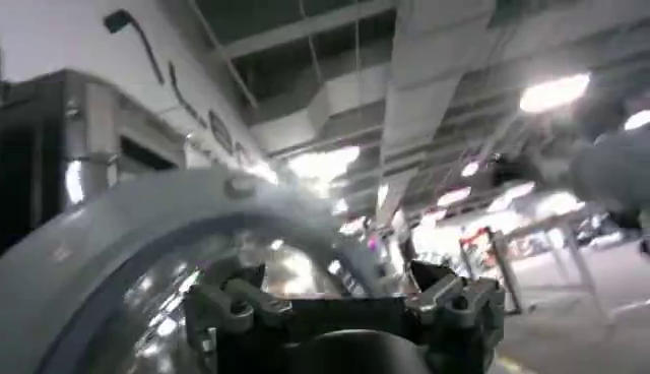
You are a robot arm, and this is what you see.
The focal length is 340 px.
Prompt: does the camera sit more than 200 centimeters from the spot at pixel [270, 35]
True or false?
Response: true

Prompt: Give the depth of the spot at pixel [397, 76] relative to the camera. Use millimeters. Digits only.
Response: 4909

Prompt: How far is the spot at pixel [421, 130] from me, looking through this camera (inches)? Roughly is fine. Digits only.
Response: 269

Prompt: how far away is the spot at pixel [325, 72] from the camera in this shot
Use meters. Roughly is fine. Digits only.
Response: 5.32

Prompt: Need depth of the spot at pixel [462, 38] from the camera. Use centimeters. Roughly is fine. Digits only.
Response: 438

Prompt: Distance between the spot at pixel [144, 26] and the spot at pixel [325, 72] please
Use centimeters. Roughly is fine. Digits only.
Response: 307

